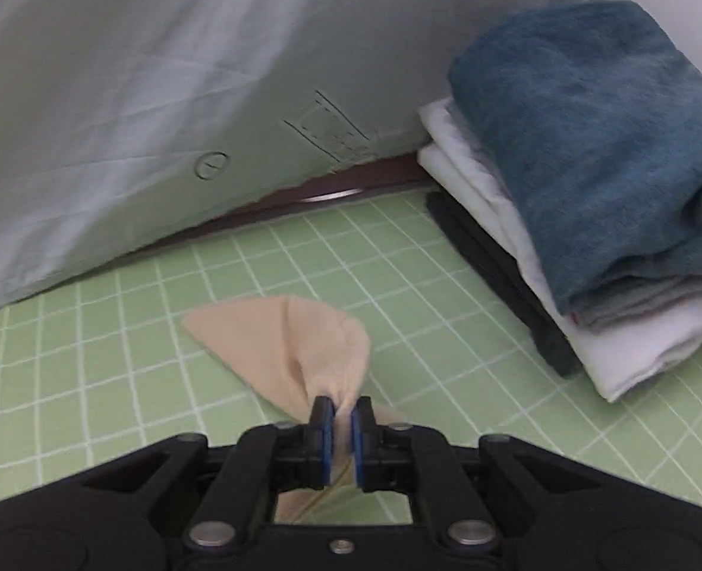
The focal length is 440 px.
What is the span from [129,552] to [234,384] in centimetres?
23.8

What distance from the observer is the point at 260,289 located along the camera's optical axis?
35.2cm

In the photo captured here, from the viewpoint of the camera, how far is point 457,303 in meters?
0.35

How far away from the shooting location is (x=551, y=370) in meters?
0.30

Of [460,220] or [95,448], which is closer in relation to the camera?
[95,448]

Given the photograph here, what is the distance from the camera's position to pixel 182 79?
0.29 metres

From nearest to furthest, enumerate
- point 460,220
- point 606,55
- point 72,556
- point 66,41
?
1. point 72,556
2. point 66,41
3. point 606,55
4. point 460,220

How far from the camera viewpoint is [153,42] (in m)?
0.28

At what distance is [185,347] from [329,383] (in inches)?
7.23

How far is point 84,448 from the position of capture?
0.744 feet

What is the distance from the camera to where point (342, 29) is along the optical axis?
30.9 centimetres

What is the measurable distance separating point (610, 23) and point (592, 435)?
329mm

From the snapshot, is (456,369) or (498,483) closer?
(498,483)

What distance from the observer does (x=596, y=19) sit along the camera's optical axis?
281mm

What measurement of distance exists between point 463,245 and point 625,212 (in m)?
0.20

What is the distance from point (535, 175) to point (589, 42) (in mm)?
153

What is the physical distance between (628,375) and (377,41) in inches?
12.55

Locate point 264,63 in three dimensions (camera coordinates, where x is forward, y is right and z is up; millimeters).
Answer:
(301, -65, 167)

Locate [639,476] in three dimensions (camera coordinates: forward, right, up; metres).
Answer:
(0.226, 0.189, -0.124)

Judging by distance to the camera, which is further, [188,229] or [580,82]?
[188,229]

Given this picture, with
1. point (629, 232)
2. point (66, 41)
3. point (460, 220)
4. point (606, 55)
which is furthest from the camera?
point (460, 220)

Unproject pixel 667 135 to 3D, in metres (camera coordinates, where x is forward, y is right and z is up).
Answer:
(0.236, 0.219, 0.105)

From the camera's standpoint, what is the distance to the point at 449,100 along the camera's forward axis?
405mm
